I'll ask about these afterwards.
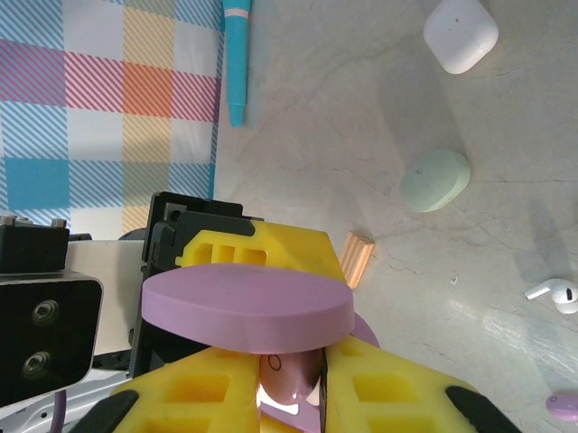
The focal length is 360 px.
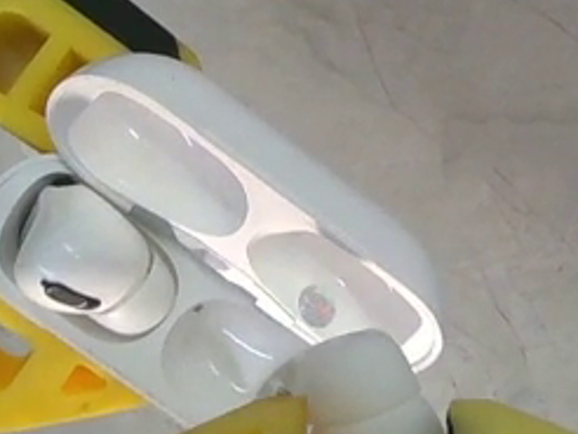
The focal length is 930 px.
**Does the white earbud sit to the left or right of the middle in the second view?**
left

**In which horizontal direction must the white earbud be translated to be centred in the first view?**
left

